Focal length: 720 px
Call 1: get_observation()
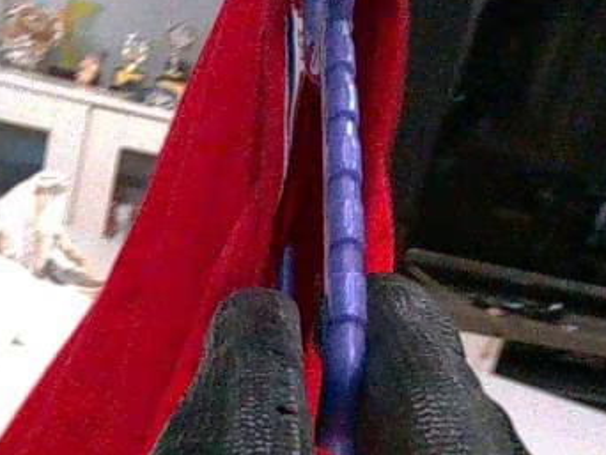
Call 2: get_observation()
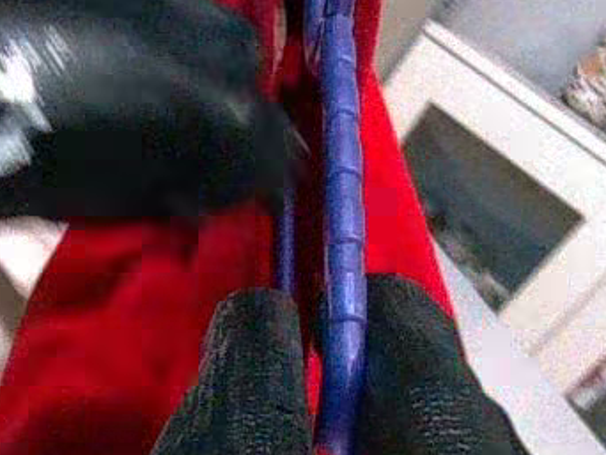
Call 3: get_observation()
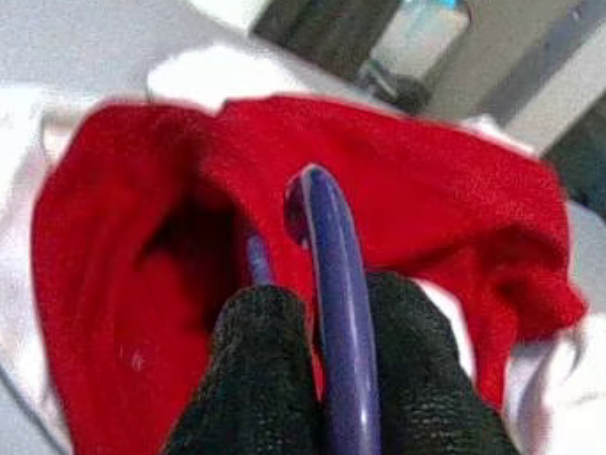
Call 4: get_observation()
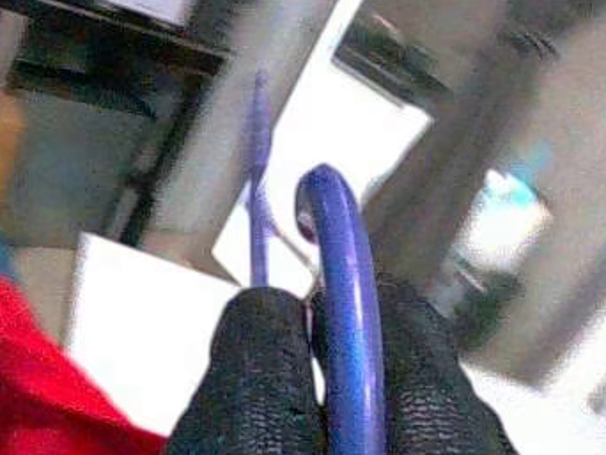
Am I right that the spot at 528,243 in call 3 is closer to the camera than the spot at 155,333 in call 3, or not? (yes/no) no
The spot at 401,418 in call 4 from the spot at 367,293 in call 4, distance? 1.3 centimetres
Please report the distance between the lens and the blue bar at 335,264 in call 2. 8.7 centimetres
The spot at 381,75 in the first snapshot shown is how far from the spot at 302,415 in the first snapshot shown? 8.8 centimetres
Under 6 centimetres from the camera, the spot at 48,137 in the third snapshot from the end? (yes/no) no
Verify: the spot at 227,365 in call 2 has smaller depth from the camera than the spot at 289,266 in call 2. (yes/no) yes
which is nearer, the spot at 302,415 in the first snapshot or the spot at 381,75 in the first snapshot the spot at 302,415 in the first snapshot
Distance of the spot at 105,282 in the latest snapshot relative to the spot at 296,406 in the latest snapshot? 49.0 centimetres
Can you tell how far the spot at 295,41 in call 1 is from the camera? 13.5 centimetres
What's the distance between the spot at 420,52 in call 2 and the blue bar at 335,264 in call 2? 92.0 centimetres
